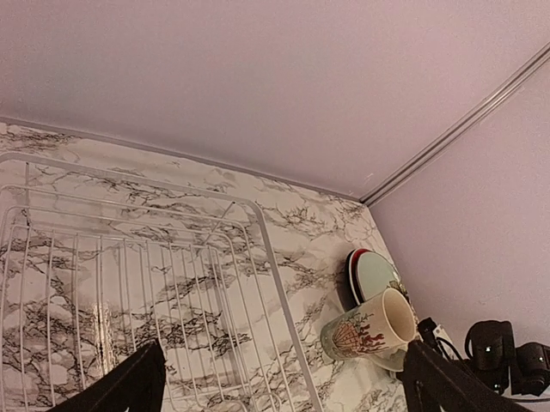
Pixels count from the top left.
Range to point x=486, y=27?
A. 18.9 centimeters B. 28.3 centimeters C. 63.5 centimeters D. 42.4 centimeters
D.

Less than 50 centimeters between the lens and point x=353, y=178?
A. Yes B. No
B.

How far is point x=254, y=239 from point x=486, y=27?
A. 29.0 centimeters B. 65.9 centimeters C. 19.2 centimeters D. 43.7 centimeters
B.

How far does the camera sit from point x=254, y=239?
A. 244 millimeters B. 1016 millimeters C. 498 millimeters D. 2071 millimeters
C.

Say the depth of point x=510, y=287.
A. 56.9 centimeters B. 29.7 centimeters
A.

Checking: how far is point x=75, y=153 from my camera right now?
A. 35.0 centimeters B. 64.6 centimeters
A.

